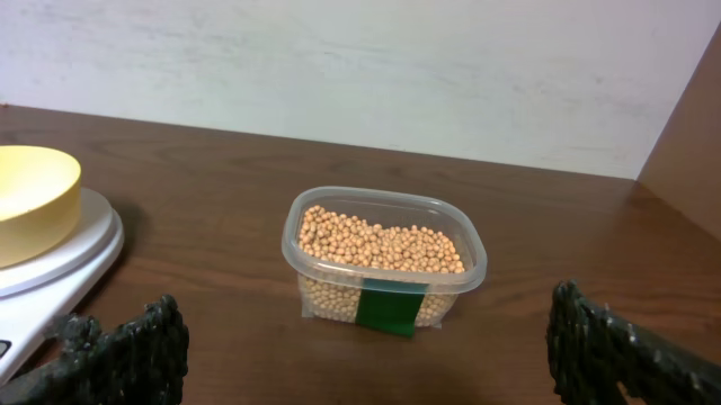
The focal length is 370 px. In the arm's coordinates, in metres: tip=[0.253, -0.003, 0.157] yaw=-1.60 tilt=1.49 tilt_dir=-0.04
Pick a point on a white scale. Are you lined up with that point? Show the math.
White scale: at (68, 260)
Spot straight below the gripper: below the picture
Gap right in the picture ≈ -0.203 m
Gap up in the picture ≈ 0.148 m
Picture right, in the arm's axes = (cos(yaw), sin(yaw)) = (cos(-1.60), sin(-1.60)) = (-0.029, -1.000)
Picture up, in the arm's axes = (-sin(yaw), cos(yaw)) = (1.000, -0.029)
Move = gap right × picture right + gap up × picture up = -0.203 × (-0.029, -1.000) + 0.148 × (1.000, -0.029) = (0.154, 0.199) m
Goal = tip + move = (0.253, -0.003) + (0.154, 0.199) = (0.407, 0.196) m
Distance to move = √(0.154² + 0.199²) = 0.252 m
Lined up (within 0.02 m)? 0.252 ≥ 0.02, so no
